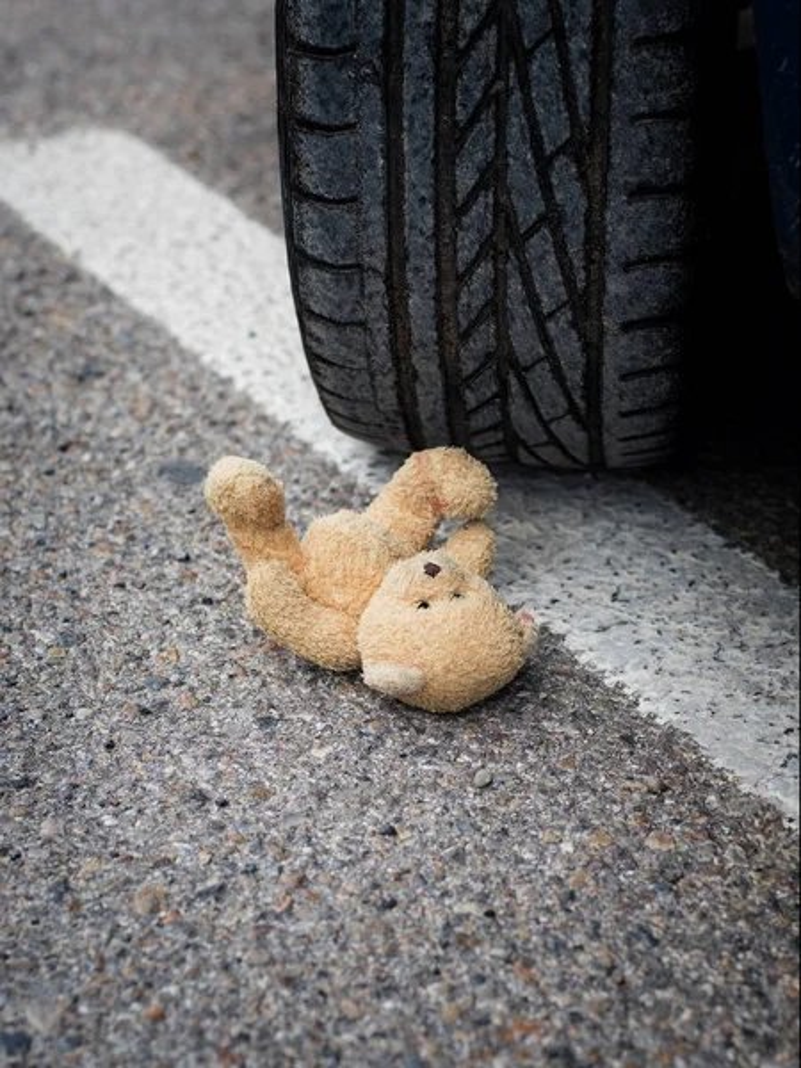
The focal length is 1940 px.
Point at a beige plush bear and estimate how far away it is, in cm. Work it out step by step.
Location: (381, 581)
Edge pixels: (207, 495), (531, 648)
Size in the image = √((531 - 207)² + (648 - 495)²) = 358 px
Real size ≈ 17.3 cm
Distance = focal length · real size / size in the image = 1940 · 17.3 / 358 = 93.7 cm
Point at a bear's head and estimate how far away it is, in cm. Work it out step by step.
Location: (440, 636)
Edge pixels: (362, 620), (527, 654)
Size in the image = √((527 - 362)² + (654 - 620)²) = 168 px
Real size ≈ 7.9 cm
Distance = focal length · real size / size in the image = 1940 · 7.9 / 168 = 91.2 cm
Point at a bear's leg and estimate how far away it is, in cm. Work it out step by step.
Location: (433, 495)
Edge pixels: (372, 520), (486, 470)
Size in the image = √((486 - 372)² + (520 - 470)²) = 124 px
Real size ≈ 6.4 cm
Distance = focal length · real size / size in the image = 1940 · 6.4 / 124 = 100.1 cm
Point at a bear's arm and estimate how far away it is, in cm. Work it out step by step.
Location: (301, 618)
Edge pixels: (248, 574), (358, 666)
Size in the image = √((358 - 248)² + (666 - 574)²) = 143 px
Real size ≈ 7.0 cm
Distance = focal length · real size / size in the image = 1940 · 7.0 / 143 = 95.0 cm
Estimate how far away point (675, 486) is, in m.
1.106
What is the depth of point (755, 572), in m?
1.033
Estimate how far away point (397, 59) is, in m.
0.895
